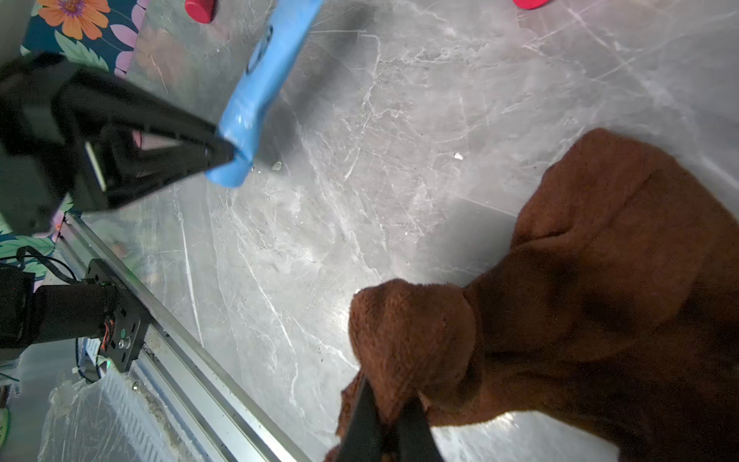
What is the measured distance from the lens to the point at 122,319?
1.098 feet

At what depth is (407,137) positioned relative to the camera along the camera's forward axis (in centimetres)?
19.5

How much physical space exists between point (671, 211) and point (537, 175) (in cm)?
5.7

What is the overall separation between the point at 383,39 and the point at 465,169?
133 millimetres

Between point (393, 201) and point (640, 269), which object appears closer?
point (640, 269)

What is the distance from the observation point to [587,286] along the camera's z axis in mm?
122

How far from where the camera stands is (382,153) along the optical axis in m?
0.204

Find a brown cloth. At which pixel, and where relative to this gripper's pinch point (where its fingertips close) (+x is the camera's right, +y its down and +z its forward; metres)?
(580, 300), offset (0.096, -0.017, 0.028)

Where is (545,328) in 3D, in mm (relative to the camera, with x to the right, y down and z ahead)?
(81, 47, 125)

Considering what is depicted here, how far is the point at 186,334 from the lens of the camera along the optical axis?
0.287 m

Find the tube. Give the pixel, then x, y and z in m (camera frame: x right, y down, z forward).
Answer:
(263, 79), at (-0.079, -0.094, 0.179)

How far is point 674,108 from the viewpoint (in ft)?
0.423

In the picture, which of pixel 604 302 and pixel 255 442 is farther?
pixel 255 442

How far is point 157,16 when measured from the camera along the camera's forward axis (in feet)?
1.500

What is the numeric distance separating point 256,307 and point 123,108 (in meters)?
0.167

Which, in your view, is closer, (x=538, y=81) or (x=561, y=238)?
(x=561, y=238)

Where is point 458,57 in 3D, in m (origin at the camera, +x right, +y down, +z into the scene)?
(0.058, -0.112, 0.185)

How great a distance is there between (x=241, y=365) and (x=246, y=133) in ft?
0.642

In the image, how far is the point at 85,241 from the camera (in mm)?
469
